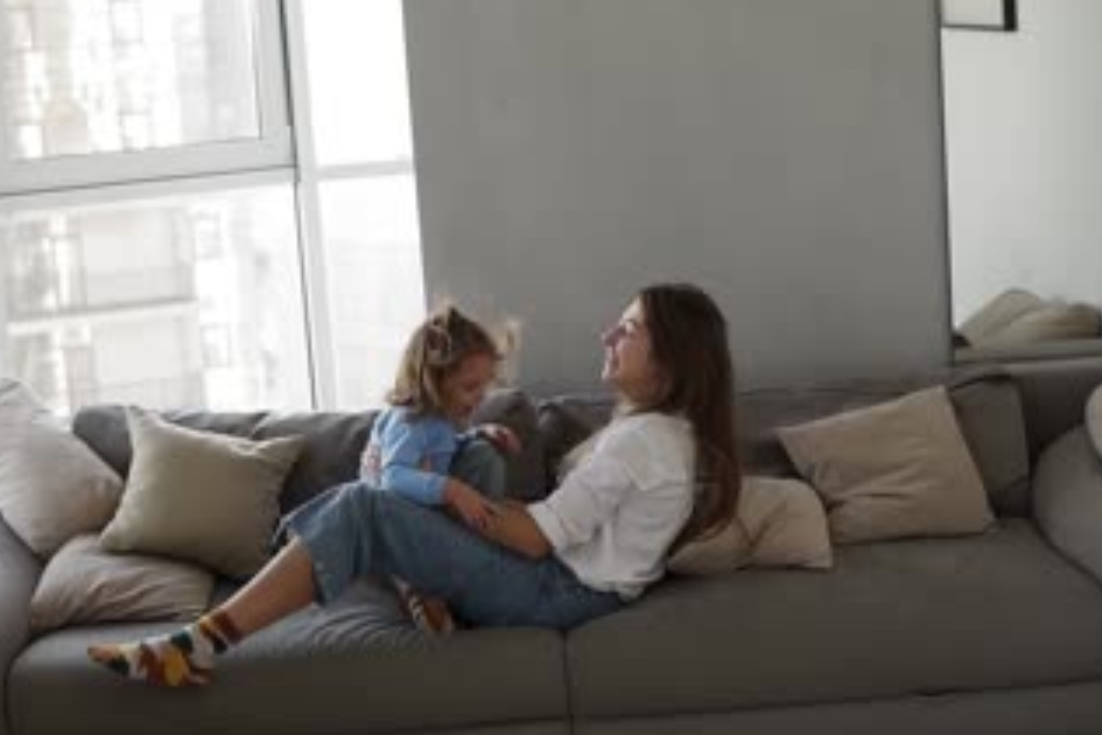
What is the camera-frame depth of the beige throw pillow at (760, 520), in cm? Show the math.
Edges: (668, 562), (833, 554)
Actual span across the line of sight ≈ 34.7 cm
Span in pixels = √((833 − 668)² + (562 − 554)²) = 165 px
Focal length ≈ 2540 px
Depth = focal length × actual span ÷ span in pixels = 2540 × 34.7 ÷ 165 = 534.2 cm
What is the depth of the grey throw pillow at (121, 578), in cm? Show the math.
Edges: (30, 600), (215, 583)
Actual span across the line of sight ≈ 39.3 cm
Span in pixels = √((215 − 30)² + (600 − 583)²) = 186 px
Depth = focal length × actual span ÷ span in pixels = 2540 × 39.3 ÷ 186 = 536.7 cm
